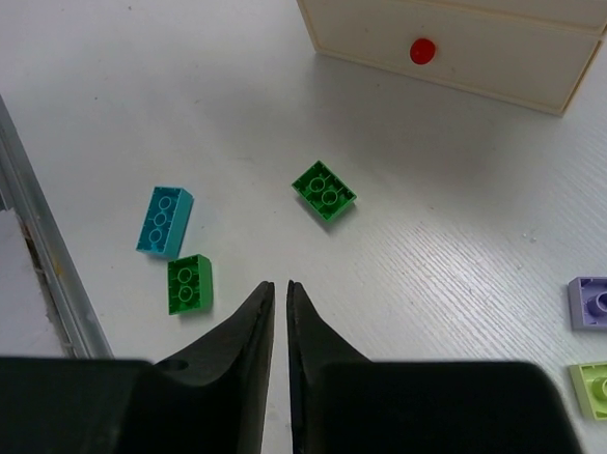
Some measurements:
1. If the robot picked up the small teal brick at (165, 224), which horizontal direction would it need to carry it to reach the drawer at (522, 63)?
a: right b: left
a
2. Should the gripper move to the right or to the left in order to line up with the green lego at (320, 186)?
a: right b: left
a
3. In the picture, does the path from the green lego at (320, 186) to the drawer at (522, 63) go down or up?
a: down b: up
b
